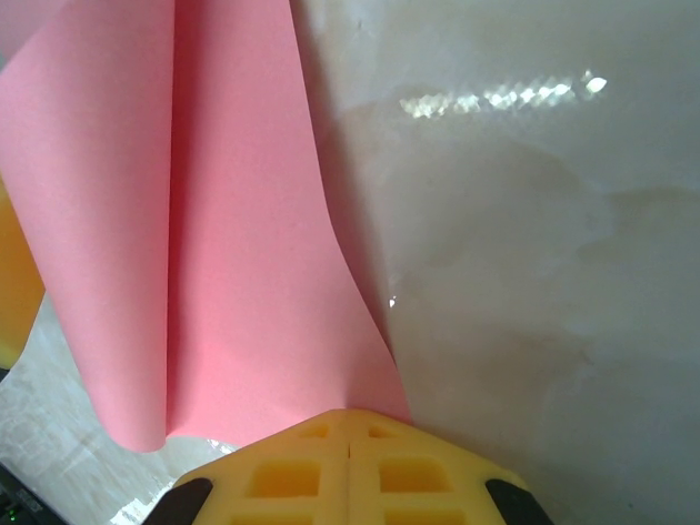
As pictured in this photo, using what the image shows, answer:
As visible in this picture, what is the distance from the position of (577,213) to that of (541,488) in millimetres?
47

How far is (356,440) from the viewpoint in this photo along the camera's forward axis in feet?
0.246

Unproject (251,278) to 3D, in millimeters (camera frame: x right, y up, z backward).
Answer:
(-19, -3, -85)

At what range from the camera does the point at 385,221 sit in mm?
69

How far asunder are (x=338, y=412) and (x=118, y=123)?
64 millimetres

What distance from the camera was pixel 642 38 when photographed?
44mm

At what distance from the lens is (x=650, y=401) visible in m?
0.056

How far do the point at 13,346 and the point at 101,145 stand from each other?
4.9cm

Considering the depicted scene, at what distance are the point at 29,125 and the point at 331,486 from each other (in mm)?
69

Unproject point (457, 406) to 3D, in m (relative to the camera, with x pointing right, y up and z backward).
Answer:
(0.018, -0.025, -0.074)

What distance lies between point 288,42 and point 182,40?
1.8 cm

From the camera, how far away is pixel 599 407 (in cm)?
6.0

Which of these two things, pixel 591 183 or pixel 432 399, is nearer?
pixel 591 183

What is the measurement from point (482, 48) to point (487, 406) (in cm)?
5.3

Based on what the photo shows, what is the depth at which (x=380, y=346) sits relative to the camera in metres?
0.077

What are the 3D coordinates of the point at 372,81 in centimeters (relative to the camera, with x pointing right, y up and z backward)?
(0.3, 2.6, -6.2)

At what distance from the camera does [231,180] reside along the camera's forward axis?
7.8 centimetres

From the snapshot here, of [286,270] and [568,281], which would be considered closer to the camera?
[568,281]

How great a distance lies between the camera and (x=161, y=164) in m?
0.074

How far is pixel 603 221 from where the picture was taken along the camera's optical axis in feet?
0.169
